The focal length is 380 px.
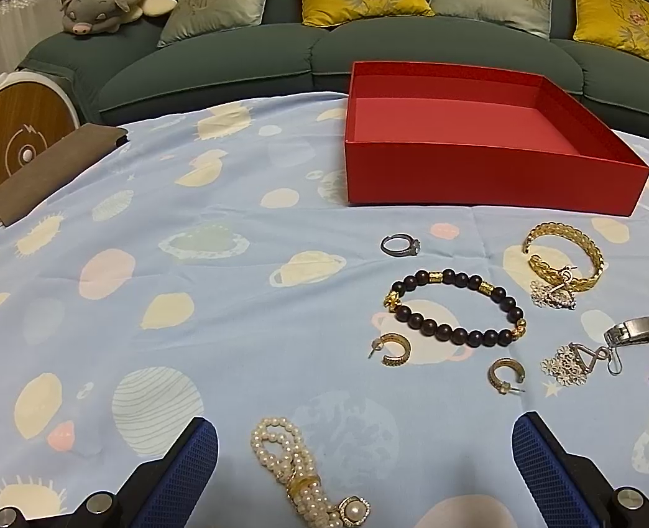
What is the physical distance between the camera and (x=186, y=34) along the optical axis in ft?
3.79

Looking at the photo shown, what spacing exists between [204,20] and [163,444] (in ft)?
4.62

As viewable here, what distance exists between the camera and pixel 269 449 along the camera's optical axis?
0.15 meters

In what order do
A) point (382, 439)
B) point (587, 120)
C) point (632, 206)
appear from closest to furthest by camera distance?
point (382, 439) → point (632, 206) → point (587, 120)

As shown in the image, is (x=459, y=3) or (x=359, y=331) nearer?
(x=359, y=331)

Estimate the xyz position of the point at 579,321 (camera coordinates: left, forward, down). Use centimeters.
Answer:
(-14.1, 18.0, 2.9)

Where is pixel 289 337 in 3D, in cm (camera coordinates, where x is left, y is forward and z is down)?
(1.8, 19.5, 3.7)

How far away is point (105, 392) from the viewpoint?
0.18m

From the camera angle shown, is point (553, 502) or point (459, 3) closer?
point (553, 502)

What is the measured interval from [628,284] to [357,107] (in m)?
0.33

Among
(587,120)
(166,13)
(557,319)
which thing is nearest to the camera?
(557,319)

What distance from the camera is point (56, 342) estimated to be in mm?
211

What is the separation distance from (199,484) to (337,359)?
9.9cm

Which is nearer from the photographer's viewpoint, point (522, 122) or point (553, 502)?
point (553, 502)

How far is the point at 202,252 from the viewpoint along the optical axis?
256 mm

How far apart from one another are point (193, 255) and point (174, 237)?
0.107 feet

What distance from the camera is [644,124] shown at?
723mm

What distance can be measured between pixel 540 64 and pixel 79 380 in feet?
3.51

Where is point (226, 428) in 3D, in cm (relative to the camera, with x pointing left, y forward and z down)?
(4.6, 16.0, 7.3)

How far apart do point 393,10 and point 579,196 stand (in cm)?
110.3

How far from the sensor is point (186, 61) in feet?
3.14

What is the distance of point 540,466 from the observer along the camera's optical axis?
79mm

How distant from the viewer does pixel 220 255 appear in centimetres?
25.0
